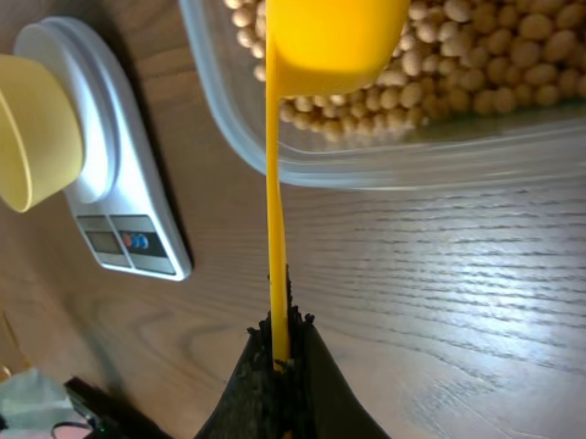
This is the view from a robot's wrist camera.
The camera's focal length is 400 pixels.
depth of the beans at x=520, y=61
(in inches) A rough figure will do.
It's about 4 inches away.

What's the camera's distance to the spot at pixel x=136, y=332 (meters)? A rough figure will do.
About 0.45 meters.

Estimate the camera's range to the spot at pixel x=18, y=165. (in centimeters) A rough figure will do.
Its depth is about 32 centimeters.

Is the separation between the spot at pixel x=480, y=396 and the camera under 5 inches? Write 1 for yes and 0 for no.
0

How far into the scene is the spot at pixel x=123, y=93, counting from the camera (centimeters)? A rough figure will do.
Somewhere near 27 centimeters.

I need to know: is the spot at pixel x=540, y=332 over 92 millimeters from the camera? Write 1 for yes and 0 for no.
1

